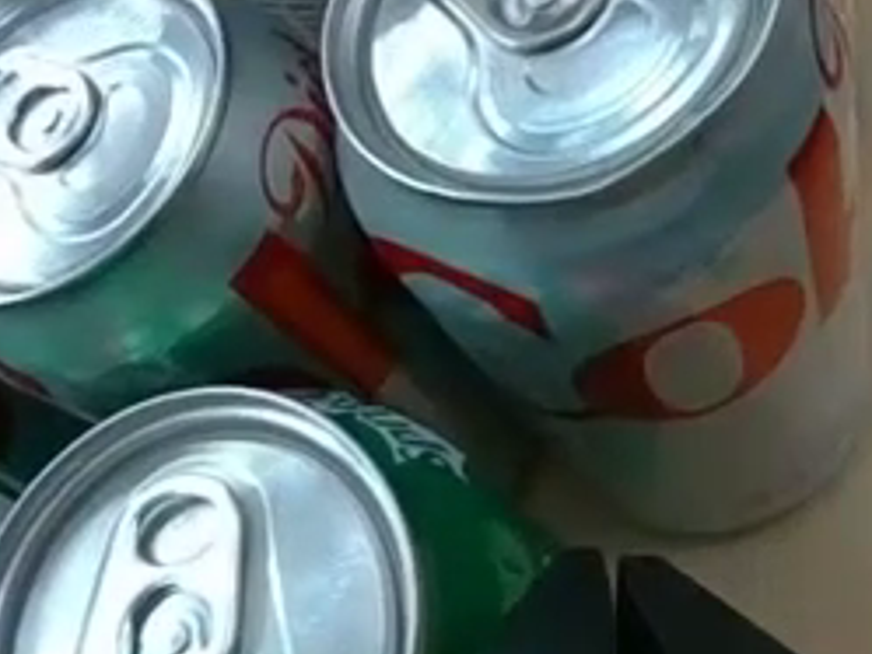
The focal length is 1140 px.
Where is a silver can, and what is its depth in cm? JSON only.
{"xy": [586, 40], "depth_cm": 12.3}
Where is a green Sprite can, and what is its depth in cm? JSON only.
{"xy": [260, 564], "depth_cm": 11.1}
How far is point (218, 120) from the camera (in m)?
0.138
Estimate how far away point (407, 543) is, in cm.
10.9
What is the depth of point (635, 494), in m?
0.193
